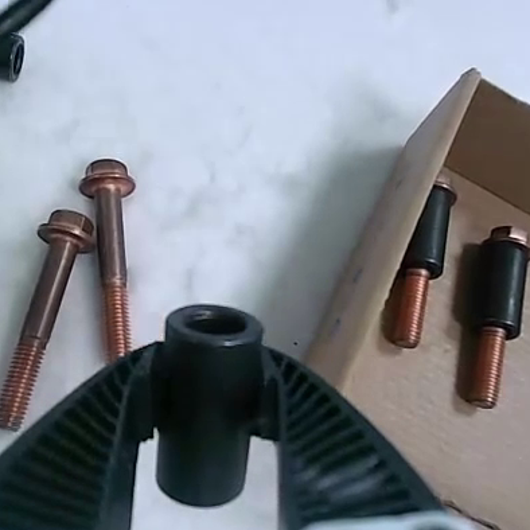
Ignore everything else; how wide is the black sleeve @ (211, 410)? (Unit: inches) 0.9 in.
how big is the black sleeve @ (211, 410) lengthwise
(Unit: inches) 1.6 in.
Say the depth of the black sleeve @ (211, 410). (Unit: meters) 0.118 m.
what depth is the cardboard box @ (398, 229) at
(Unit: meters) 0.205 m.
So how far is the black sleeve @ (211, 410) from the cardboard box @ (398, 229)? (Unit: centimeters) 11.3 cm.
